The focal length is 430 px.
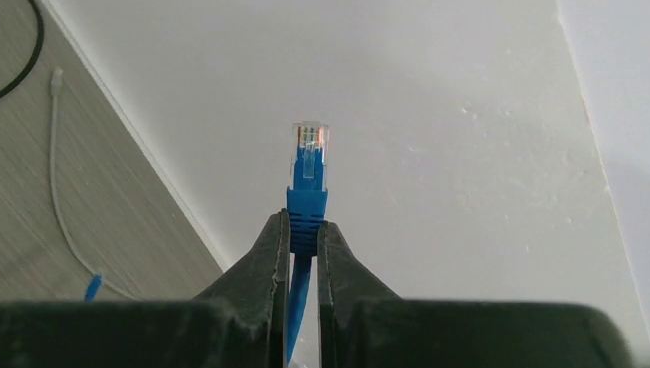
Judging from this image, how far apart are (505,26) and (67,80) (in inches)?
22.15

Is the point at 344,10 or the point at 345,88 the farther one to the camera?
the point at 345,88

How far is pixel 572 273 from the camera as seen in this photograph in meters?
0.597

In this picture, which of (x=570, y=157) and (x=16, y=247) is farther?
(x=570, y=157)

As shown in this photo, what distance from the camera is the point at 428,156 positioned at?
56.9 cm

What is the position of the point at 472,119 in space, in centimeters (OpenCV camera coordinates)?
(18.0, -7.9, 53.0)

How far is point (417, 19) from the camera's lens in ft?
1.609

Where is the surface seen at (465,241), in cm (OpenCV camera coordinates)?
(19.9, 8.1, 61.8)

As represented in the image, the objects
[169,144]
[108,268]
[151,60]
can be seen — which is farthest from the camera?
[169,144]

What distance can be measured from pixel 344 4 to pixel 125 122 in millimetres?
376

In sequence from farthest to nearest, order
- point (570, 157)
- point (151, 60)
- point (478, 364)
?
1. point (151, 60)
2. point (570, 157)
3. point (478, 364)

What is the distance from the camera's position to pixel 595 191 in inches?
21.00

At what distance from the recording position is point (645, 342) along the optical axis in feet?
2.036

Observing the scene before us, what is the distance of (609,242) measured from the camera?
56.1 centimetres

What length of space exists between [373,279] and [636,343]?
2.356 ft

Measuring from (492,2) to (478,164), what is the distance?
19.5 centimetres

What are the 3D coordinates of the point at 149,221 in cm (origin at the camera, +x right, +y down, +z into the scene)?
(-26.1, 5.6, 63.6)

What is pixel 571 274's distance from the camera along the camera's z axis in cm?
59.9

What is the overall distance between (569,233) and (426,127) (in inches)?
9.26

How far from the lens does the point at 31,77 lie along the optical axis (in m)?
0.537

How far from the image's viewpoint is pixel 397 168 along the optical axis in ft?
1.934

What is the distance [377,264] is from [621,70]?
40.5 cm

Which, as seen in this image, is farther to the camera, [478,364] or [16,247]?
[16,247]
